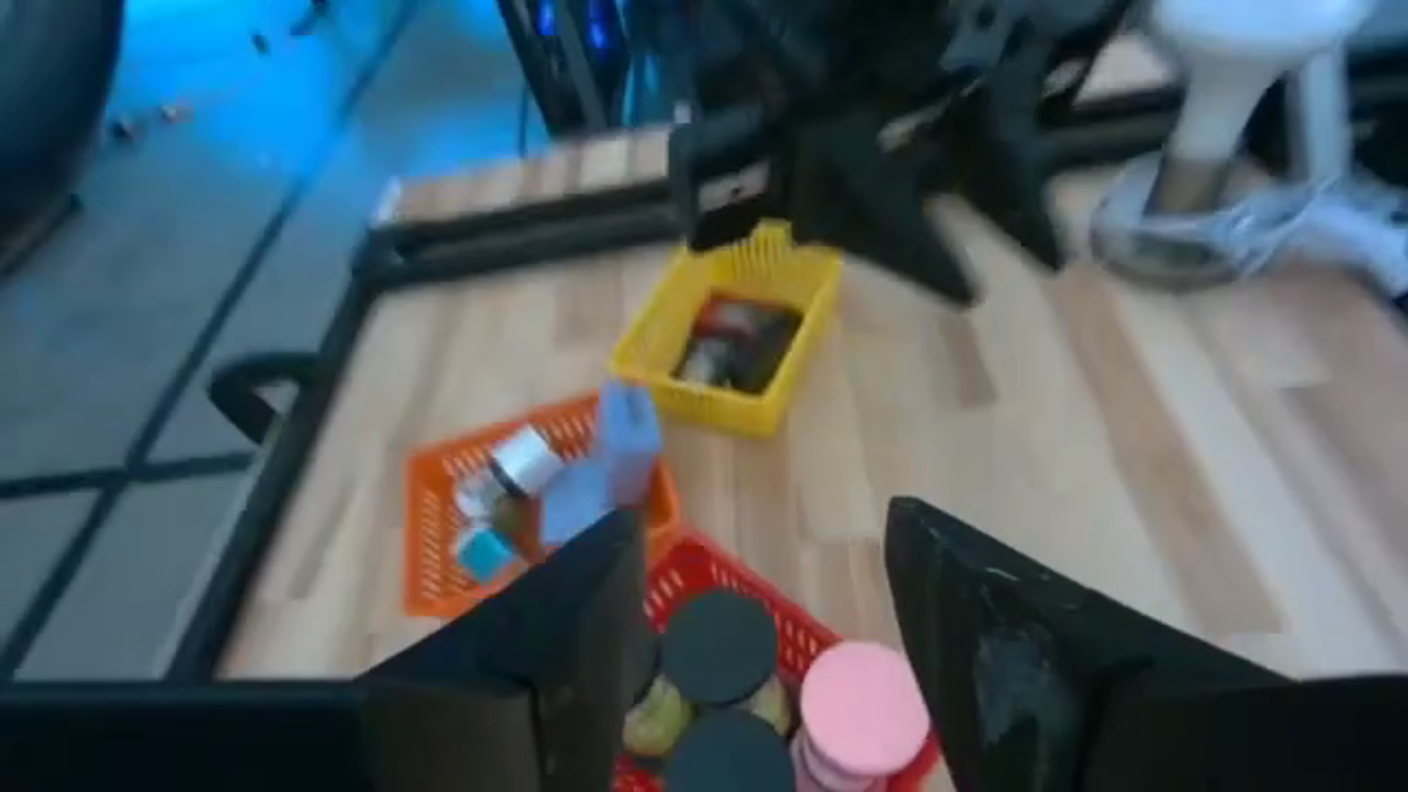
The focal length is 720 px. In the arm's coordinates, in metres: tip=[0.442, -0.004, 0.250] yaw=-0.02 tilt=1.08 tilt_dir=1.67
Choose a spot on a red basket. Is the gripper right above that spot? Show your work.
Red basket: pixel (696, 568)
Where the gripper would land: below the image
Gap right in the image ≈ -0.069 m
Gap up in the image ≈ 0.118 m
Image right, in the arm's axes = (cos(yaw), sin(yaw)) = (cos(-0.02), sin(-0.02)) = (1.000, -0.020)
Image up, in the arm's axes = (-sin(yaw), cos(yaw)) = (0.020, 1.000)
Move = gap right × image right + gap up × image up = -0.069 × (1.000, -0.020) + 0.118 × (0.020, 1.000) = (-0.067, 0.119) m
Goal = tip + move = (0.442, -0.004) + (-0.067, 0.119) = (0.375, 0.115) m
Distance to move = √((-0.067)² + 0.119²) = 0.137 m
Lined up (within 0.02 m)? 0.137 ≥ 0.02, so no
